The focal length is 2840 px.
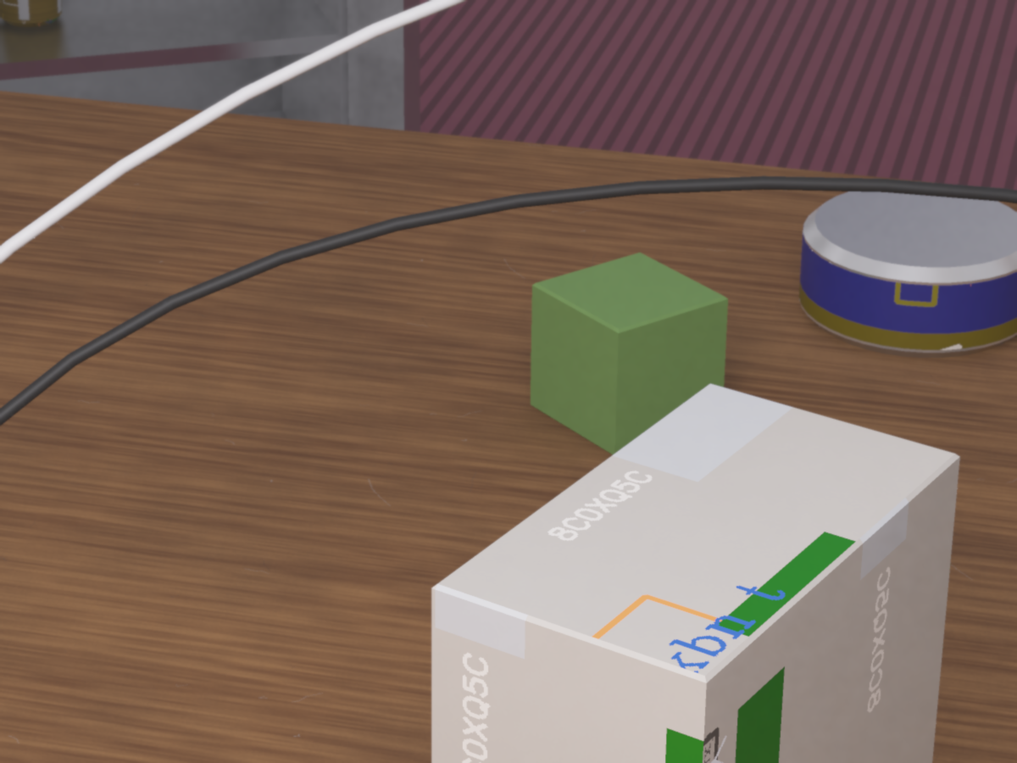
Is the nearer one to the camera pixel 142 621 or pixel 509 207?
pixel 509 207

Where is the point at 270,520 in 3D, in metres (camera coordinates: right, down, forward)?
(-0.075, 0.044, 0.894)

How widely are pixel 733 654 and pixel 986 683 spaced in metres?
0.33

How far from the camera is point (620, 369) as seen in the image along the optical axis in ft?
3.02

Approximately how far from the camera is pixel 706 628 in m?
0.51

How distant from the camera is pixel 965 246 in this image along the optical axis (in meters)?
1.01

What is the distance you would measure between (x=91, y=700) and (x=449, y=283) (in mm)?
305

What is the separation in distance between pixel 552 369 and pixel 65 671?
0.22 meters

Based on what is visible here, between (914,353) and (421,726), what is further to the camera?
(914,353)

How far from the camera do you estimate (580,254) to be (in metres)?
1.08

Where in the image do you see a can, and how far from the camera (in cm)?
(911, 273), 99.1 cm

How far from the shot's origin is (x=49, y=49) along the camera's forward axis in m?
2.71

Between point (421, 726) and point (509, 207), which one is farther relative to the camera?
point (421, 726)

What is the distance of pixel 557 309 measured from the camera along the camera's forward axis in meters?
0.94

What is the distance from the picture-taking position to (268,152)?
1.18 meters

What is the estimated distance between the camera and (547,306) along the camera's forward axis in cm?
94.4

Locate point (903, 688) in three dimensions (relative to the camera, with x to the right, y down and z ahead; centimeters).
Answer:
(8.0, 6.2, 57.6)

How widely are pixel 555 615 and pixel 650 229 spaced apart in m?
0.61
